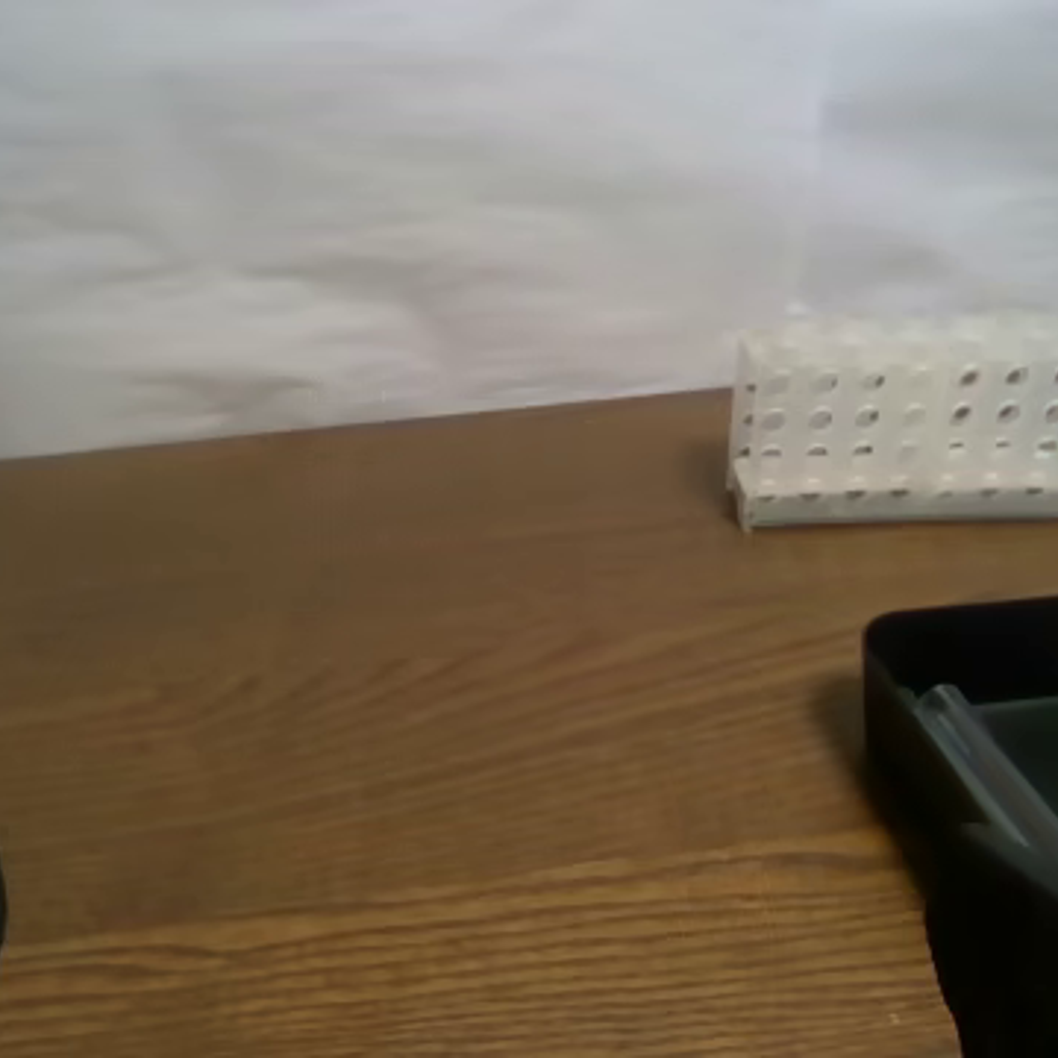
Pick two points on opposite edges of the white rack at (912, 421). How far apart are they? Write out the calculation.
Actual span ≈ 10.0 cm
Opposite edges: (941, 319), (945, 519)
Span in pixels = √((945 − 941)² + (519 − 319)²) = 200 px
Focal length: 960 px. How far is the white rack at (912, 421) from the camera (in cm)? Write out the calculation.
Depth = focal length × actual span / span in pixels = 960 × 10.0 / 200 = 48.0 cm
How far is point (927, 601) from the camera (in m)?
0.42
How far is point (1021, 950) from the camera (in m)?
0.08
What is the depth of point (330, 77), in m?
0.53
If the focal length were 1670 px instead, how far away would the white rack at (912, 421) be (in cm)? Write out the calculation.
Depth = focal length × actual span / span in pixels = 1670 × 10.0 / 200 = 83.5 cm
